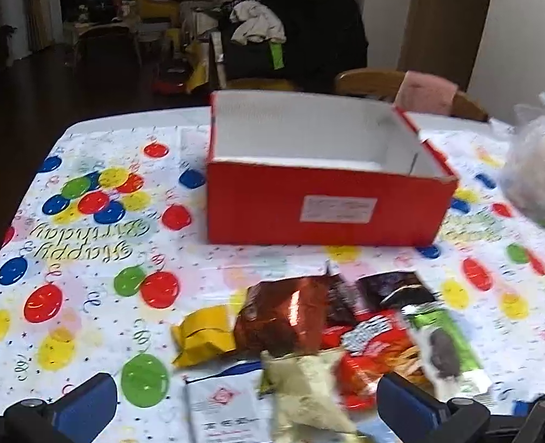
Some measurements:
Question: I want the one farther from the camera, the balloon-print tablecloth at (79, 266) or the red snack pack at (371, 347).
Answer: the balloon-print tablecloth

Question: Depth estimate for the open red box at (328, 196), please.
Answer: approx. 42.5 centimeters

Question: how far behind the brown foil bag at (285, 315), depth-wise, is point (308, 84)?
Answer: approx. 184.9 centimeters

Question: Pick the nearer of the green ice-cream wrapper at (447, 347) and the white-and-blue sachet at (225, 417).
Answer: the white-and-blue sachet

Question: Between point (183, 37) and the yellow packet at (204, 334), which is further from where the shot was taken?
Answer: point (183, 37)

